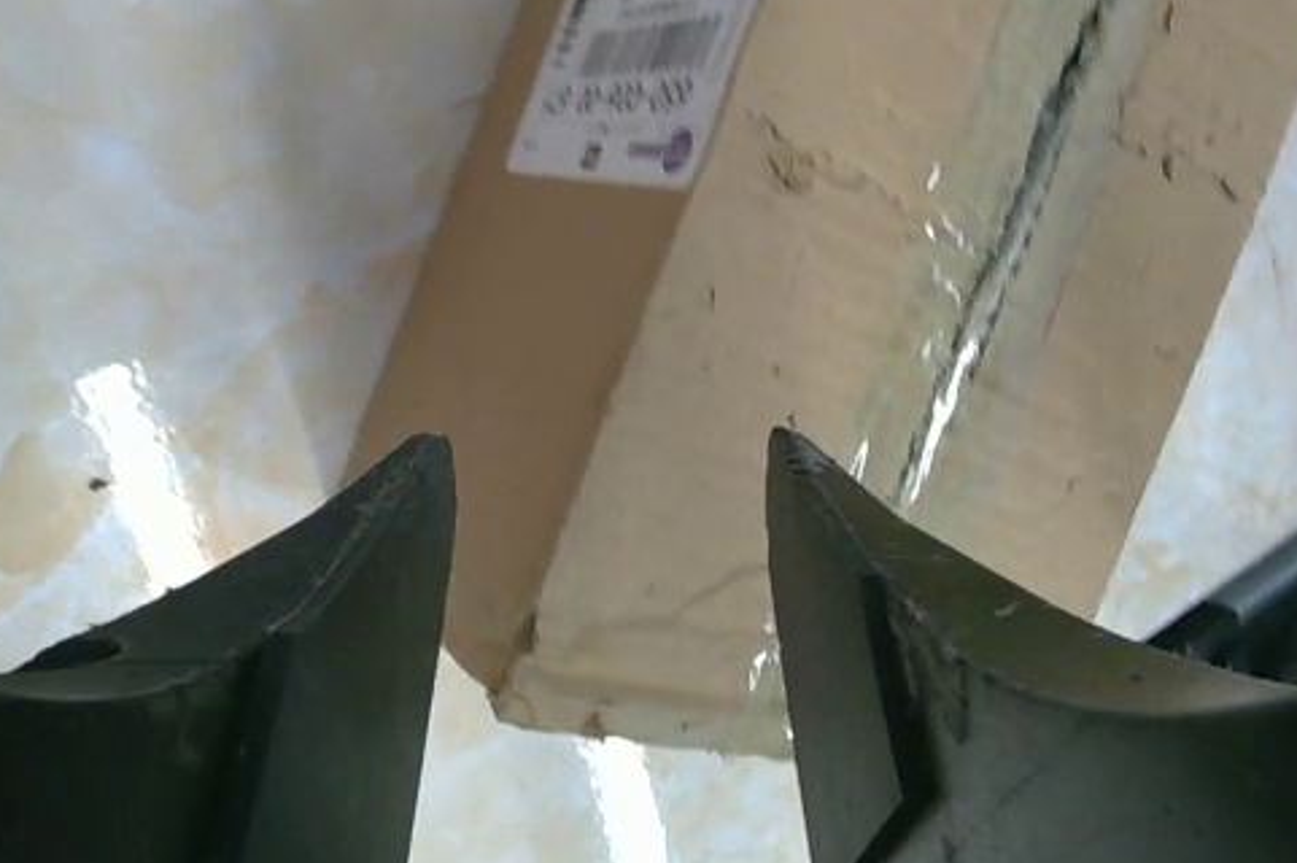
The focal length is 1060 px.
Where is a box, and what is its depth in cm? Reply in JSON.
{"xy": [883, 149], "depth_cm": 20.0}
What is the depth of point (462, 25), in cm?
26.0
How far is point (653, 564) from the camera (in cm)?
19.1
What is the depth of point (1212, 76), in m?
0.247
